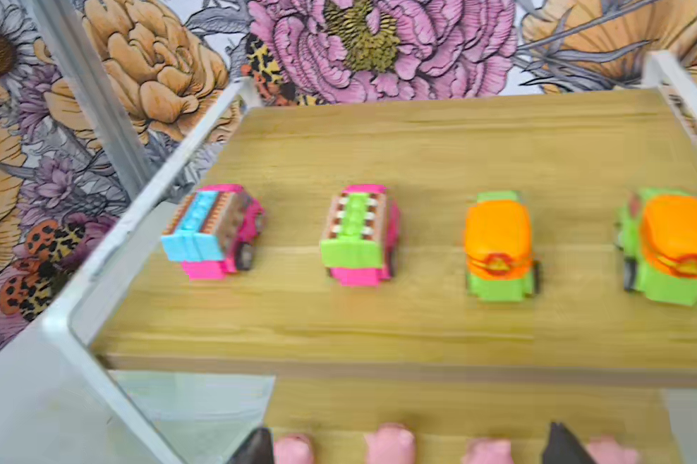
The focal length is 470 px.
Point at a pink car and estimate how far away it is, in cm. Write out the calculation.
Pixel: (211, 234)
Endpoints: (183, 202), (251, 264)
Size in pixels = √((251 - 183)² + (264 - 202)²) = 92 px
True size ≈ 4.1 cm
Distance = focal length · true size / size in pixels = 470 · 4.1 / 92 = 20.9 cm
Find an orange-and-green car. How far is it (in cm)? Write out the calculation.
Pixel: (498, 237)
Endpoints: (465, 249), (530, 245)
Size in pixels = √((530 - 465)² + (249 - 245)²) = 65 px
True size ≈ 2.4 cm
Distance = focal length · true size / size in pixels = 470 · 2.4 / 65 = 17.4 cm
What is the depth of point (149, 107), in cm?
77.2
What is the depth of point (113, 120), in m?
0.793
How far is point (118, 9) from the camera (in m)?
0.672
